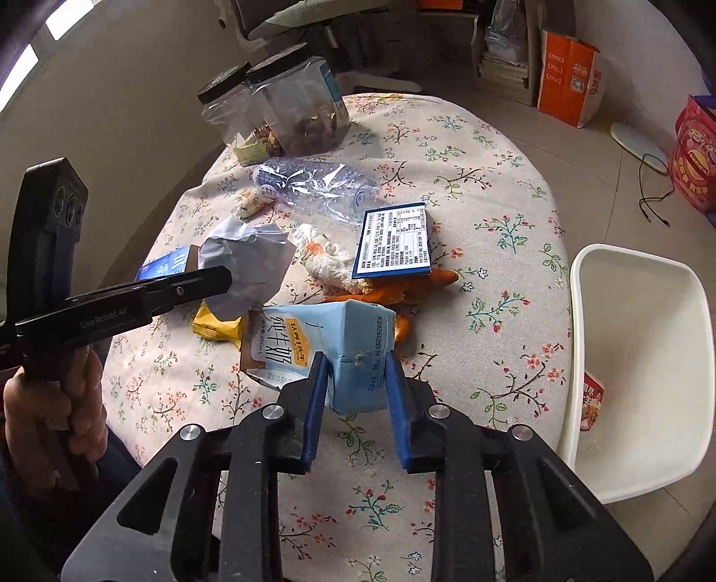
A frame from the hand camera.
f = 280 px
If you stretched a string from the spot at x=174, y=317 straight to the spot at x=254, y=389, how long would it be, in cm? Round it.
18 cm.
If you stretched a string from the spot at x=470, y=118 straight to the spot at x=448, y=324, how long would it be, in cm? Round it.
32 cm.
If you stretched a string from the spot at x=153, y=450 straight to the spot at x=344, y=347, how long would it be, in cm? Round it.
32 cm.
So how far away from us is the spot at x=254, y=389 in this picture, in cm? Round it.
23 cm.
